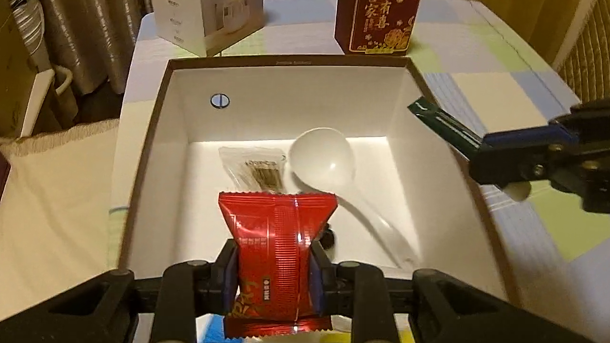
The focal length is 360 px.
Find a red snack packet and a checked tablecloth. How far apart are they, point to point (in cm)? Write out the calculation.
Red snack packet: pixel (276, 240), depth ≈ 14.2 cm
Checked tablecloth: pixel (519, 82), depth ≈ 52.3 cm
Difference in the image plane ≈ 47.8 cm
Depth difference = 52.3 - 14.2 = 38.1 cm
Straight-line distance = √(difference in the image plane² + depth difference²) = √(47.8² + 38.1²) = 61.1 cm
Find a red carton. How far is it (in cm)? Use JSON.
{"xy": [379, 4], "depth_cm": 46.8}
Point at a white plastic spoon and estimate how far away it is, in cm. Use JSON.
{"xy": [323, 161], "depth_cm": 37.8}
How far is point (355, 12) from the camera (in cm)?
47.7
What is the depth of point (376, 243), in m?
0.334
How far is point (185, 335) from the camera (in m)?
0.065
